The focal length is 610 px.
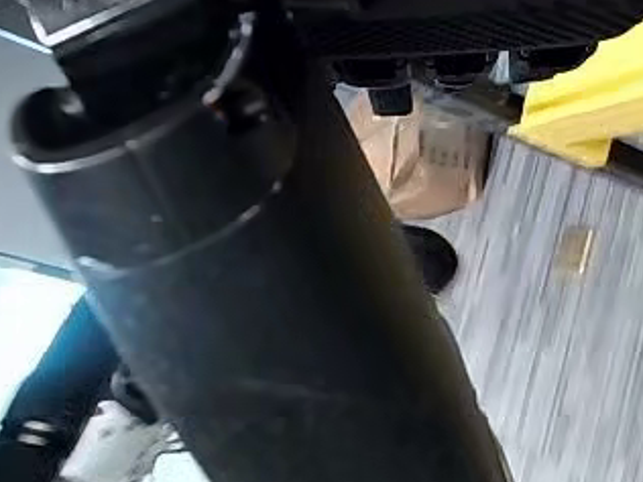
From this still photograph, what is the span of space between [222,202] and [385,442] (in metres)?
0.028

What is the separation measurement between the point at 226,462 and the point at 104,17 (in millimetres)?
42

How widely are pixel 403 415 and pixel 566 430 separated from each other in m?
1.153

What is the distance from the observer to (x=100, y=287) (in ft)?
0.180

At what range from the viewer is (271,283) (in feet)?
0.172

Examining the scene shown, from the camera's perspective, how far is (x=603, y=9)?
6.0cm

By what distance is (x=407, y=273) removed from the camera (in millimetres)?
62

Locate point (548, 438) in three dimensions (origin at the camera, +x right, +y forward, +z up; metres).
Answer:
(0.424, 1.124, -0.366)

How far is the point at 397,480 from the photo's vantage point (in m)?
0.062

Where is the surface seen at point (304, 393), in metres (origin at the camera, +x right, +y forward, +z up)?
(-0.001, 0.057, -0.014)

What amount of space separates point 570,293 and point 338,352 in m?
1.211

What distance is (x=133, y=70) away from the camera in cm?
5.3

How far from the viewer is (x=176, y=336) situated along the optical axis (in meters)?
0.055

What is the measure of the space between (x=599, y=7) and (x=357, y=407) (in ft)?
0.154

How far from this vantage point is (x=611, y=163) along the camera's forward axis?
498 mm

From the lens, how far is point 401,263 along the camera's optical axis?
62 millimetres

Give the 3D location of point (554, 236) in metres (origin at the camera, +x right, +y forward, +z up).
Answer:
(0.498, 1.260, 0.010)
